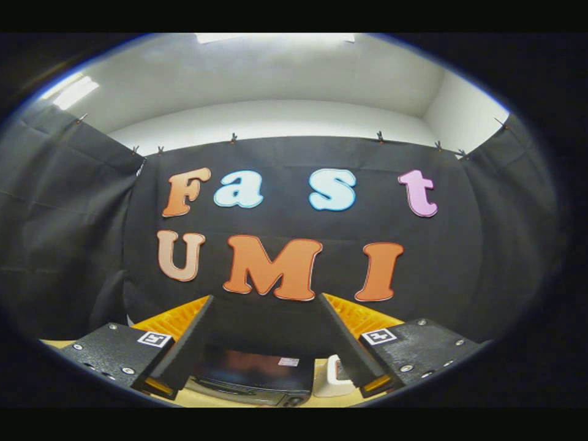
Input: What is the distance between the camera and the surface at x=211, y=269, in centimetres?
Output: approximately 62.4cm
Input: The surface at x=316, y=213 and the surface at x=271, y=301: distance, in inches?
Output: approximately 12.5in
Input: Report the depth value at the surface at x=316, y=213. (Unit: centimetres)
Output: approximately 61.7cm
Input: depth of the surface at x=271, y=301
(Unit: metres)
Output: approximately 0.582m
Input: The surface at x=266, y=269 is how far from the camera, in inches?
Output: approximately 23.6in
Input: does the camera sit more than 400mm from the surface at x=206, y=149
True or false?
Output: true
